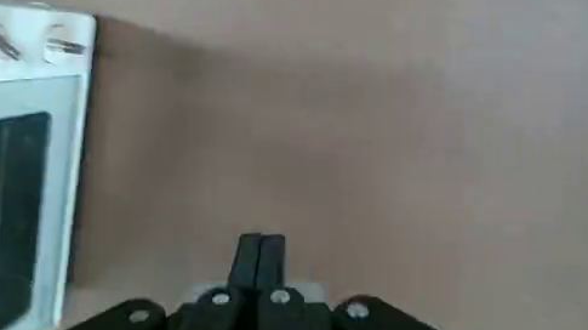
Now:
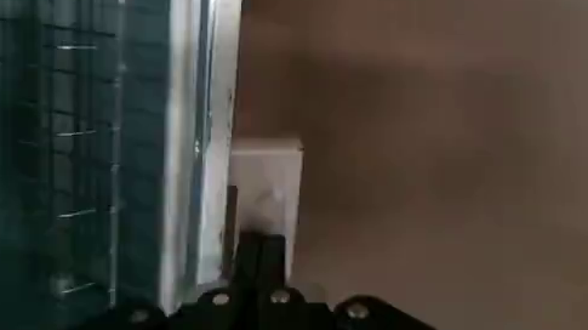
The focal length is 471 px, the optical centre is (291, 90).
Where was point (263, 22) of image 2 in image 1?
[137, 125]
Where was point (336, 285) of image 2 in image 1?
[170, 279]
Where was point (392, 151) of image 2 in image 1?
[202, 204]
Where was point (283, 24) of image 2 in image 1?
[147, 128]
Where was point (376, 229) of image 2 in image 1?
[193, 248]
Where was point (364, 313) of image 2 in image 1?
on the gripper
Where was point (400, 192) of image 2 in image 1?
[206, 227]
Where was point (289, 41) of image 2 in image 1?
[150, 138]
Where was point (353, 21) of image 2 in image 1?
[185, 132]
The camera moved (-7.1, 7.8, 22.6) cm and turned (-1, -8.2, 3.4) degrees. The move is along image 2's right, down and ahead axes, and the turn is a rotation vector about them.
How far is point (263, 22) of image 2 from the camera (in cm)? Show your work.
Match in image 1: (137, 125)
Lens distortion: small
Without the rotation = (137, 125) rotated by (1, 8.2, -3.4) degrees = (211, 122)
Disparity in y = 122 - 22 = 100 px
Pixels from centre = 122 - 90 = 32 px
Depth = (focal length × move down - pixels from centre × move ahead) / disparity = (471 × 7.8 - 32 × 22.6) / 100 = (3673.8 - 723.2) / 100 = 2950.6 / 100 = 29.5 cm
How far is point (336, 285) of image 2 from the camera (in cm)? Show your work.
Match in image 1: (170, 279)
Lens distortion: small
Without the rotation = (170, 279) rotated by (1, 8.2, -3.4) degrees = (251, 270)
Disparity in x = 251 - 336 = -85 px
Pixels from centre = 251 - 291 = -40 px
Depth = (focal length × move right - pixels from centre × move ahead) / disparity = (471 × (-7.1) - (-40) × 22.6) / (-85) = (-3344.1 - (-904)) / (-85) = -2440.1 / (-85) = 28.7 cm
